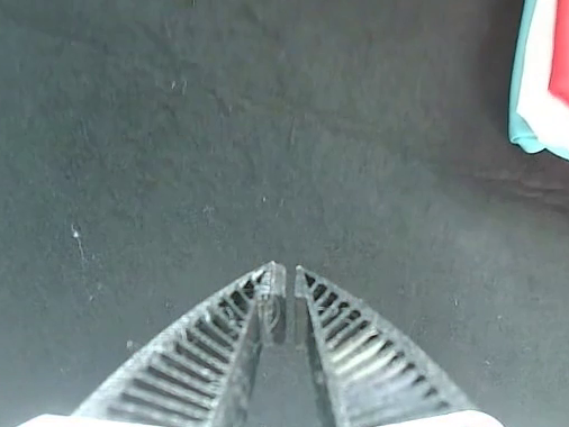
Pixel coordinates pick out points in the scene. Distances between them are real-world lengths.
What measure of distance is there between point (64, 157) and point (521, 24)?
280 millimetres

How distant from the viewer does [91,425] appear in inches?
3.10

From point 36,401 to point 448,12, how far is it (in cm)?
32.0

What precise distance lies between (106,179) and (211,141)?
0.204ft

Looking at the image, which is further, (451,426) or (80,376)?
(80,376)

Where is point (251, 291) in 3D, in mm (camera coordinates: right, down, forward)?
(-8, 19, 125)

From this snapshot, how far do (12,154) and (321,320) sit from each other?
0.247 m

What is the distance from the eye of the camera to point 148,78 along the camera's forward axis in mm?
299

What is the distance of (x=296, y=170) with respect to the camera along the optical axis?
29.2 cm

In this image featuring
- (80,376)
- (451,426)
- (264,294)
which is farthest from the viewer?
(80,376)

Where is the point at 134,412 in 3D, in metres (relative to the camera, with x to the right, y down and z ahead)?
(-0.024, 0.032, 0.085)

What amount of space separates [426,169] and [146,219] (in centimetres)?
16.2

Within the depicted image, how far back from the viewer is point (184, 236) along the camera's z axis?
0.934 feet

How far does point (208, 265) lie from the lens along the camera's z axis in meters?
0.282

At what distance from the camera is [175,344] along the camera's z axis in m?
0.101

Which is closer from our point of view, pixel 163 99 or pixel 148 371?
pixel 148 371

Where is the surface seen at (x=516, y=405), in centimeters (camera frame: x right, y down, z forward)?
(12.5, 10.3, 27.5)

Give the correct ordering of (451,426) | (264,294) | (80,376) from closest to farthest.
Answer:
(451,426)
(264,294)
(80,376)

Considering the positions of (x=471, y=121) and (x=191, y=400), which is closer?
(x=191, y=400)

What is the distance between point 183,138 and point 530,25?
21.0cm

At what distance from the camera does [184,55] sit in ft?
0.989

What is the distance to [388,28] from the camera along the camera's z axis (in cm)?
30.8

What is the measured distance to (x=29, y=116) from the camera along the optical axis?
0.964 ft
